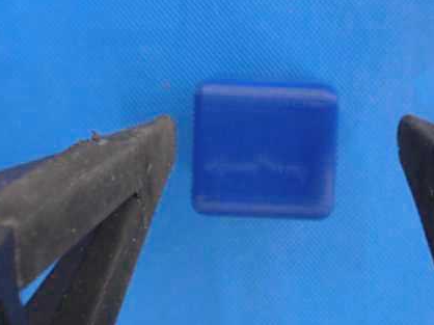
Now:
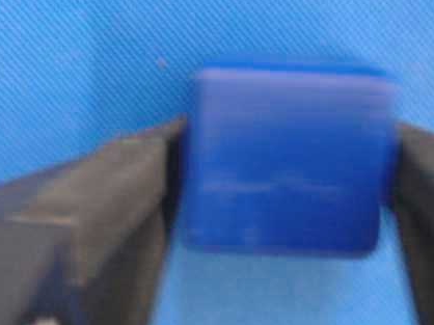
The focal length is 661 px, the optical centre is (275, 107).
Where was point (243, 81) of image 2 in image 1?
[225, 100]
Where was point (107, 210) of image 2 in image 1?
on the gripper
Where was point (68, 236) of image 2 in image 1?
on the gripper
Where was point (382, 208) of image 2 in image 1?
moved
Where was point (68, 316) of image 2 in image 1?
on the gripper
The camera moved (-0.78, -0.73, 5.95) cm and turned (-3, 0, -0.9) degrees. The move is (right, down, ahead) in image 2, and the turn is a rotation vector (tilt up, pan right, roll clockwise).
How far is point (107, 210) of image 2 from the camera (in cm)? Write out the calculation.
In image 1: it moves with the camera, so can't triangulate
Depth ≈ 10.8 cm
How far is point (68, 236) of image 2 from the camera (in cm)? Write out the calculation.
In image 1: it moves with the camera, so can't triangulate
Depth ≈ 9.4 cm
